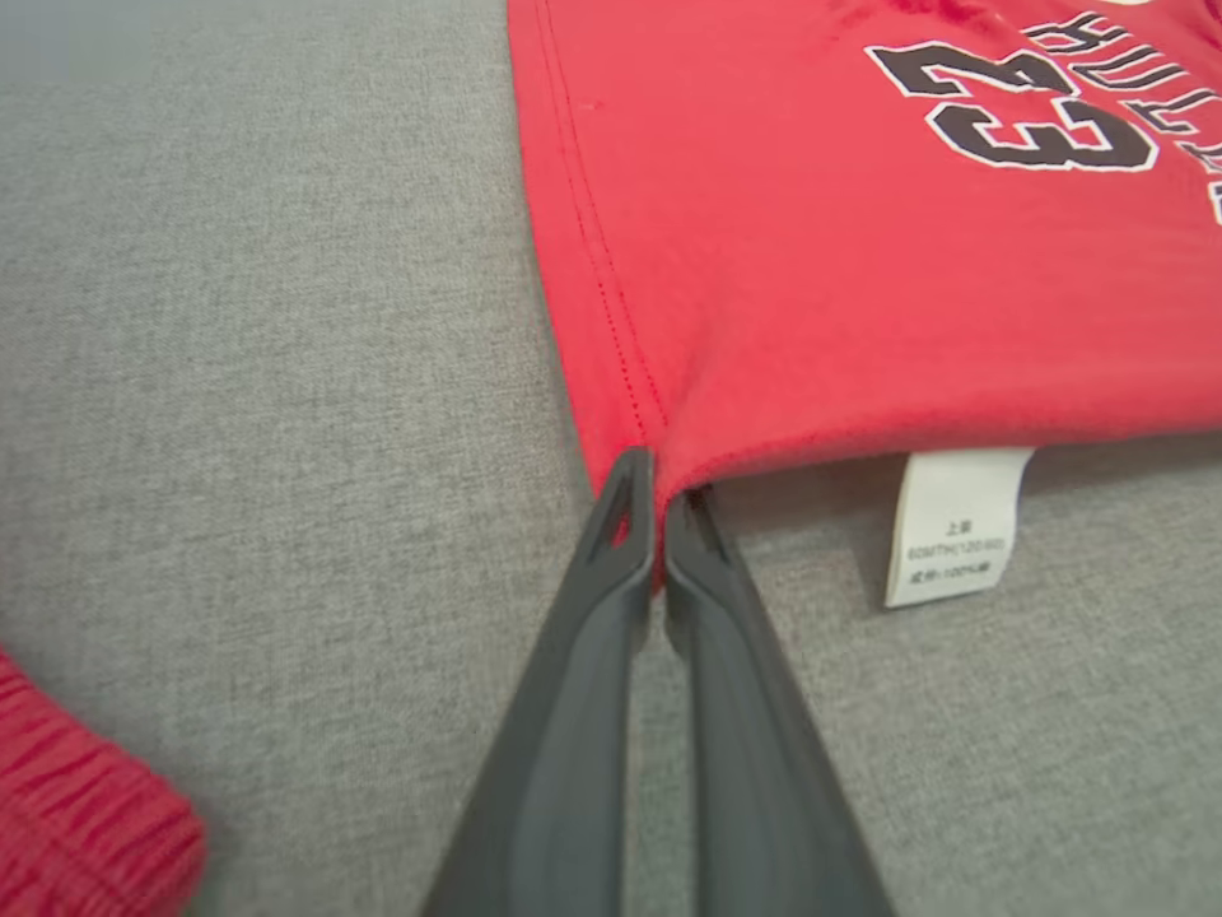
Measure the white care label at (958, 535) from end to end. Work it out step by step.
Physical size ≈ 2.8 cm
Edges: (951, 595), (969, 450)
Size in the image = √((969 - 951)² + (595 - 450)²) = 146 px
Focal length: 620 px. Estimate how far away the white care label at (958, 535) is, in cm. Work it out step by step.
Distance = focal length × physical size / size in the image = 620 × 2.8 / 146 = 11.9 cm
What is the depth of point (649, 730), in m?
0.103
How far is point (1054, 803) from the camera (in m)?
0.105
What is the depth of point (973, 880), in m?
0.099
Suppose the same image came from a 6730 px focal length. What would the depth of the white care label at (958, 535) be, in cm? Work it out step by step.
Distance = focal length × physical size / size in the image = 6730 × 2.8 / 146 = 129.1 cm
